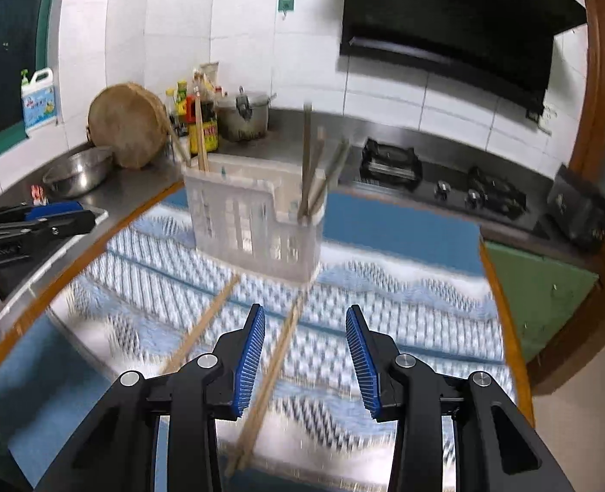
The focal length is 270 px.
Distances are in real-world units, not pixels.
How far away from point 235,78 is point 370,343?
50.35 inches

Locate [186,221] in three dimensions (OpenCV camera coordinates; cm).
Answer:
(-22.2, -4.7, 47.3)

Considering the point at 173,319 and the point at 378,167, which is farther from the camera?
the point at 378,167

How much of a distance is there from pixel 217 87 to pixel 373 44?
70.1 cm

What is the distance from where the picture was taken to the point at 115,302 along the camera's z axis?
307 mm

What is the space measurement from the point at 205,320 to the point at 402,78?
1.079 m

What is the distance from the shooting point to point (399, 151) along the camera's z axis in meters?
0.856

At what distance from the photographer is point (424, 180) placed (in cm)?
80.5

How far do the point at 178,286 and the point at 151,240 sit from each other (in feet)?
0.442

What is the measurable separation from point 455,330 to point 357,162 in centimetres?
68.8

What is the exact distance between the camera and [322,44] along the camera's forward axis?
0.854 metres

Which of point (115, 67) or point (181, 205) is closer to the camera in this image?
point (181, 205)

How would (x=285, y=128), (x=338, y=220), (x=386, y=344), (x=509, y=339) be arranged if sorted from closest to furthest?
(x=386, y=344) → (x=509, y=339) → (x=338, y=220) → (x=285, y=128)

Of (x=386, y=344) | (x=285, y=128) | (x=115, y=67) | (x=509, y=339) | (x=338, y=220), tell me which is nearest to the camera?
(x=386, y=344)

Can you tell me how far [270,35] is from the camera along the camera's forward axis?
2.850 feet

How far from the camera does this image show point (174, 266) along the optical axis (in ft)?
1.222

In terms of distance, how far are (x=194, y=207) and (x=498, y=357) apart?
0.468 meters

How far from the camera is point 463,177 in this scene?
89.6 cm

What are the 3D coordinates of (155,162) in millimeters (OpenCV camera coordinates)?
(-510, -289, 790)

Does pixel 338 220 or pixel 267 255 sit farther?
pixel 338 220

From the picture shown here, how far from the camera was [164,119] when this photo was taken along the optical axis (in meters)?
0.664

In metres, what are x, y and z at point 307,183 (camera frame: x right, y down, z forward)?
(0.005, -0.057, 0.236)

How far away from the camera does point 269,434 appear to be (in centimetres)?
20.4
